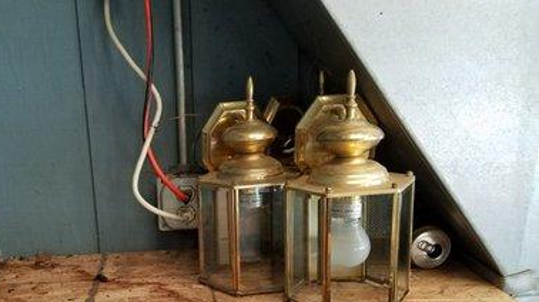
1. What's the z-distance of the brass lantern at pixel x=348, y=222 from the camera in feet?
4ft
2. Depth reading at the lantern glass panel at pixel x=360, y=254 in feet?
4ft
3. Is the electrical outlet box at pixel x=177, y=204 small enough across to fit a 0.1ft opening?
no
